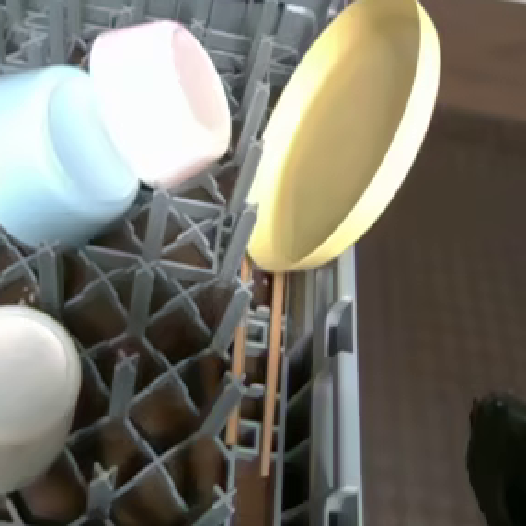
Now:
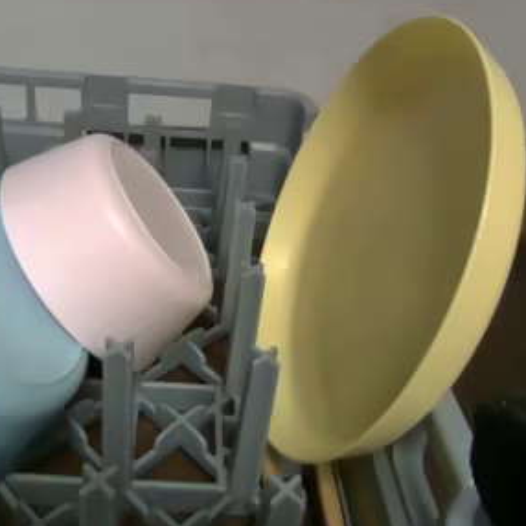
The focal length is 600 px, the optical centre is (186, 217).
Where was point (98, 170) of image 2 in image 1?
[161, 55]
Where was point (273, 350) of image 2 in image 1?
[256, 204]
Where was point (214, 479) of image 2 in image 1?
[210, 265]
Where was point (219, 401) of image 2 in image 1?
[222, 217]
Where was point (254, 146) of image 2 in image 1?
[288, 7]
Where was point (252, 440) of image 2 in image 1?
[237, 249]
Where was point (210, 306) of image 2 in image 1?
[227, 148]
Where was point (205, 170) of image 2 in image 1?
[244, 19]
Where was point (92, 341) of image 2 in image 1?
[145, 175]
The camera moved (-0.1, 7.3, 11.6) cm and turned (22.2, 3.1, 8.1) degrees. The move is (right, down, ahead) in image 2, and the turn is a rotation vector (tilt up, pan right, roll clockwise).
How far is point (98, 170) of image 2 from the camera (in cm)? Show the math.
Match in image 1: (161, 55)
Lens distortion: small
Corrected for the turn = (161, 55) rotated by (-22.2, -3.1, -8.1) degrees = (123, 298)
Disparity in y = 298 - 170 = 128 px
Pixels from centre = 298 - 217 = 81 px
Depth = (focal length · move down - pixels from centre · move ahead) / disparity = (600 · 7.3 - 81 · 11.6) / 128 = (4380 - 939.6) / 128 = 3440.4 / 128 = 26.9 cm
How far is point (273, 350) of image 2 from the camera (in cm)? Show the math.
Match in image 1: (256, 204)
Lens distortion: small
Corrected for the turn = (256, 204) rotated by (-22.2, -3.1, -8.1) degrees = (241, 437)
Disparity in y = 437 - 350 = 87 px
Pixels from centre = 437 - 217 = 220 px
Depth = (focal length · move down - pixels from centre · move ahead) / disparity = (600 · 7.3 - 220 · 11.6) / 87 = (4380 - 2552) / 87 = 1828 / 87 = 21.0 cm
